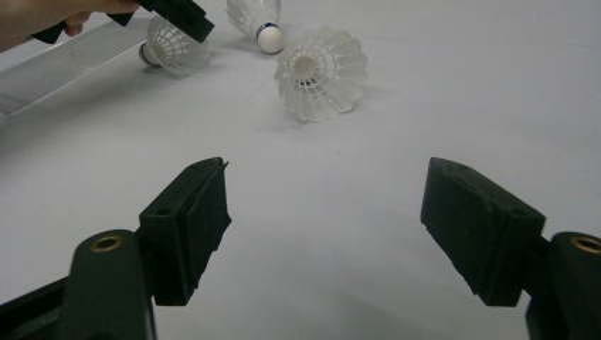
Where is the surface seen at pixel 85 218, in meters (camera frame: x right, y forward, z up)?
(-0.130, 0.185, -0.030)

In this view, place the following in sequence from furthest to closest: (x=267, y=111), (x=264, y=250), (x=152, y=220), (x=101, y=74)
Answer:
(x=101, y=74) > (x=267, y=111) > (x=264, y=250) > (x=152, y=220)

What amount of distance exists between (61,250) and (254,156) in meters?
0.120

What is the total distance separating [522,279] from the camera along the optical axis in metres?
0.069

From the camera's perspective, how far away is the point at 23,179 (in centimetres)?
22.5

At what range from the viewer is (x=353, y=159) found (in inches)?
7.38

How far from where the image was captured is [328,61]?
21.9cm

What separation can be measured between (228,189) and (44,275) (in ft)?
0.339

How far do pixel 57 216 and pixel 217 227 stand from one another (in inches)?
6.36

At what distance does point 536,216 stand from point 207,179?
3.09 inches

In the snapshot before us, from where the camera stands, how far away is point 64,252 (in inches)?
6.62

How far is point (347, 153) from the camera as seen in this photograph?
0.192 m

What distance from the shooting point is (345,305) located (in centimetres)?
12.5

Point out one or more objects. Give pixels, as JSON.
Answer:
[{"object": "clear plastic tray", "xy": [48, 70]}]

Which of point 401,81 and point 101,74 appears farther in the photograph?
point 101,74

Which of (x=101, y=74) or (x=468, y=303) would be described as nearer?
(x=468, y=303)

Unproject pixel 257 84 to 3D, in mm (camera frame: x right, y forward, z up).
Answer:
(-38, 277, 77)

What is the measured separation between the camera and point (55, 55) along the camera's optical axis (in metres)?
0.423
